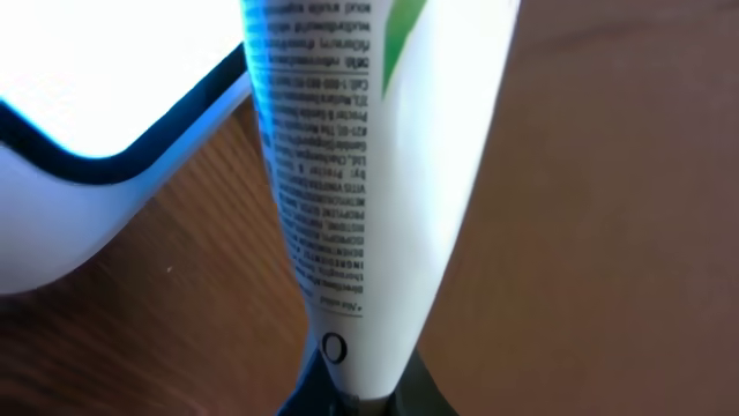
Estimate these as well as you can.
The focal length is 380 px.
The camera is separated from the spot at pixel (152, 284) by 0.159 m.
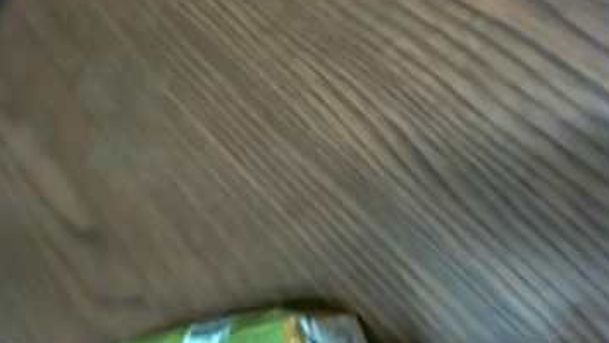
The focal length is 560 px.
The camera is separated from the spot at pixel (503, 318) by 0.154 m.
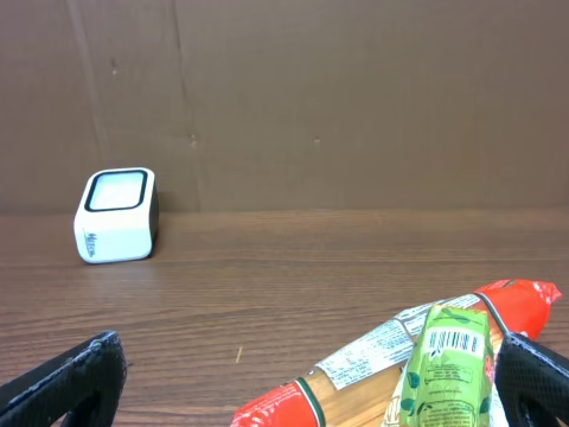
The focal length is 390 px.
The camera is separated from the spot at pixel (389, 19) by 0.528 m.
